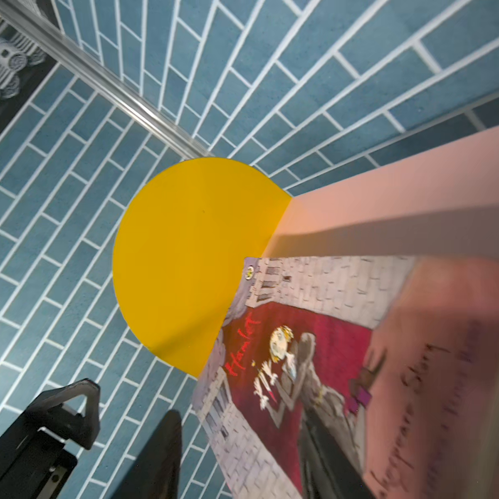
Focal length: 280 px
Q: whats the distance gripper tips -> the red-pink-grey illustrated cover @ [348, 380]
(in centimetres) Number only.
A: 5.5
